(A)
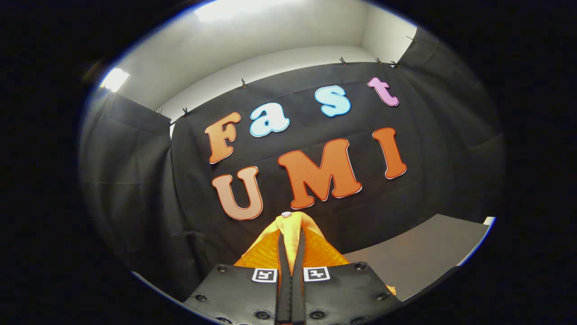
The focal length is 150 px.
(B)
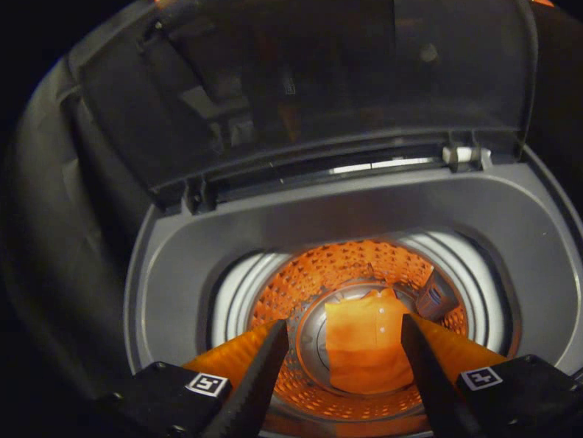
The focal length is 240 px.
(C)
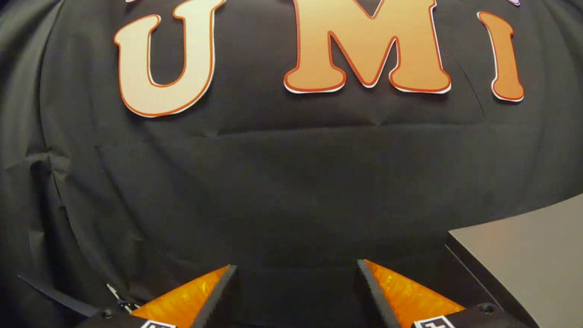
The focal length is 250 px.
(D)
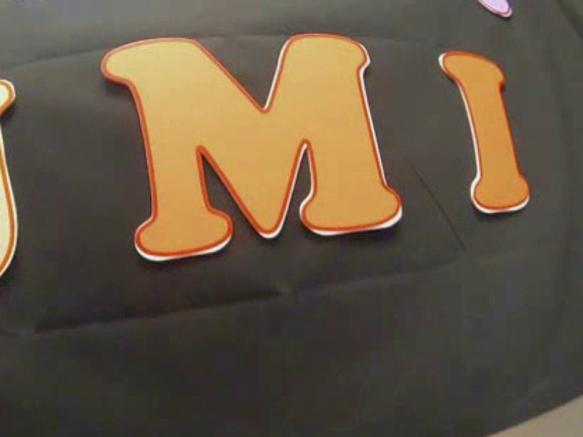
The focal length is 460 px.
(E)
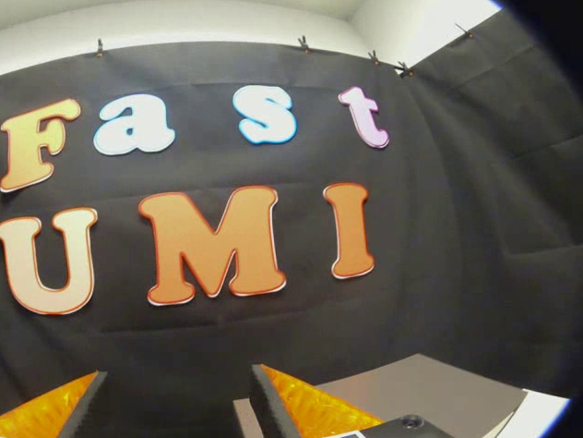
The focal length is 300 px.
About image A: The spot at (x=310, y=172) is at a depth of 32.0 in.
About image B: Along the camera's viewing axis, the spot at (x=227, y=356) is 3.9 in out.
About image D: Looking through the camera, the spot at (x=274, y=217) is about 24.6 in away.
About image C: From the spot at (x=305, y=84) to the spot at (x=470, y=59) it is 17.8 in.
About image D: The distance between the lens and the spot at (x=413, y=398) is 26.9 in.
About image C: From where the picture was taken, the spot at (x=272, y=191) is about 21.3 in away.
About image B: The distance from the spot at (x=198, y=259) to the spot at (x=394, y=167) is 6.1 in.
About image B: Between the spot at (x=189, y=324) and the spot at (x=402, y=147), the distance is 8.1 in.
